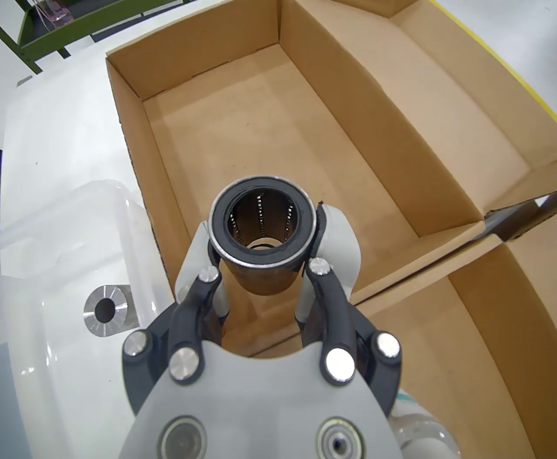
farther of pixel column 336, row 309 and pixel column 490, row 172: Pixel column 490, row 172
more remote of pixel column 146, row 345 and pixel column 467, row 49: Pixel column 467, row 49
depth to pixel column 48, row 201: 242 millimetres
